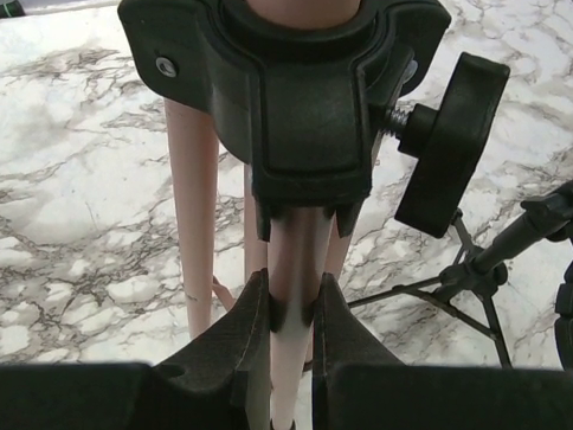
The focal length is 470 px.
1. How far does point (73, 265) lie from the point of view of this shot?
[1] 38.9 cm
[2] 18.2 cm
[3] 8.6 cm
[1]
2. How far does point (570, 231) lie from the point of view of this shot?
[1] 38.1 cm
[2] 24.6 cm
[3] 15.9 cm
[2]
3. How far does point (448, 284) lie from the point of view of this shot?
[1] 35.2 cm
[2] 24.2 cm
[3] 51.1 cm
[1]
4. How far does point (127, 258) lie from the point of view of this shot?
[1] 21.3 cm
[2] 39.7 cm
[2]
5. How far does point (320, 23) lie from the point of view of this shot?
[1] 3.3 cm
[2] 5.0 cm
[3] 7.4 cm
[3]
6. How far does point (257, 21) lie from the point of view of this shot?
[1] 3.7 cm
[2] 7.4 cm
[2]
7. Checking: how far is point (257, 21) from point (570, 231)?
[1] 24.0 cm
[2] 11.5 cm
[1]
